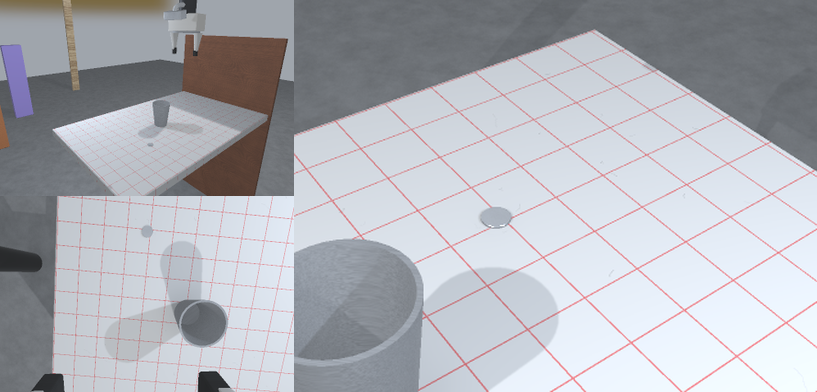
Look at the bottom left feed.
[request] Question for the scene: gripper goes 4.5 inches ahead in its facing direction — is the cup still beyond it?
Options: Yes | No
[reply] Yes
[request] How far forward until the jaws are level with the coin?
Options: 19.1 inches | 31.3 inches | 7.2 inches | 11.7 inches
[reply] 11.7 inches
[request] In the wrist camera image, what side-to-side and up-down translation aligns the tool tip with the coin?
Options: 1.2 inches left; 4.8 inches down | 1.2 inches right; 4.8 inches down | 1.2 inches right; 4.8 inches up | 1.2 inches left; 4.8 inches up
[reply] 1.2 inches right; 4.8 inches up
[request] hmm, the cup... left of my hand or right?
Options: left | right
[reply] right
